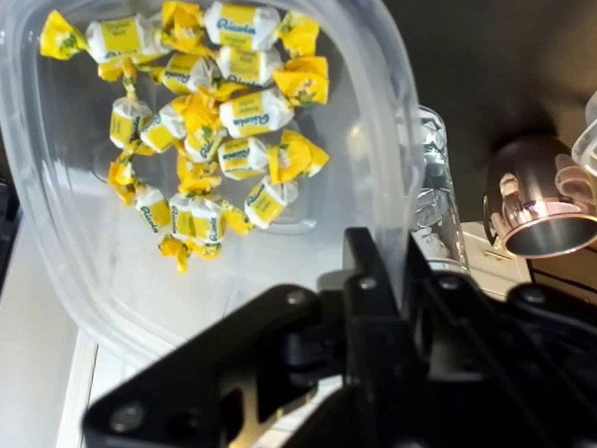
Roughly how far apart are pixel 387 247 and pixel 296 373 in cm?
5.2

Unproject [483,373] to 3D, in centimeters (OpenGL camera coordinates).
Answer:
(3.4, -2.7, -9.4)

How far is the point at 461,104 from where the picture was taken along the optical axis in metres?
0.464

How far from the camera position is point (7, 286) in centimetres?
199.5

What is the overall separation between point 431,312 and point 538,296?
0.025 metres

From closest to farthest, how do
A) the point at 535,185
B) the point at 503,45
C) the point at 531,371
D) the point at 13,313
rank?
the point at 531,371, the point at 503,45, the point at 535,185, the point at 13,313

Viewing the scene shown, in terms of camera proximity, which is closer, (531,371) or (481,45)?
(531,371)

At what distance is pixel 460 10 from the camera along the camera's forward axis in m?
0.374

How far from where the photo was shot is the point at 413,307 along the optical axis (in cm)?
13.7

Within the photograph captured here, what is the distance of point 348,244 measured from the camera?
161mm

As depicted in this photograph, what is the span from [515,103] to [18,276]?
205.4 cm

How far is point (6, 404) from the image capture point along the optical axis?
1.852 meters

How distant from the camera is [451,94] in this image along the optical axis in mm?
452

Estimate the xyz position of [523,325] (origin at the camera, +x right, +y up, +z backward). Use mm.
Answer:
(50, -23, -117)

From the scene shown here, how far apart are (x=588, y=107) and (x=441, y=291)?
425 mm

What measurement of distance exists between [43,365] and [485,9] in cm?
204.7

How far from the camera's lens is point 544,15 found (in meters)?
0.380

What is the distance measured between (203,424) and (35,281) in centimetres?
222.5

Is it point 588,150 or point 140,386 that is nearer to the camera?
point 140,386

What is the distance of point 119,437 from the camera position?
0.263ft

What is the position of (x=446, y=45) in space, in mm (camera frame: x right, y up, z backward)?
(116, 139, -402)

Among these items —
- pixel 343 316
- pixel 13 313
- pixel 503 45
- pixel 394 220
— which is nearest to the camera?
pixel 343 316

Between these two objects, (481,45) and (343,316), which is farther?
(481,45)
